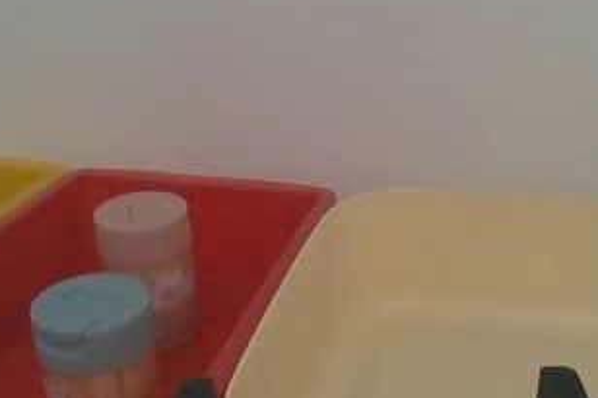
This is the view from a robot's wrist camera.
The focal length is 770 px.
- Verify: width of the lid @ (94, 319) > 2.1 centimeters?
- Yes
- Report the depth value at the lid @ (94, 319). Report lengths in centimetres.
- 30.7 centimeters
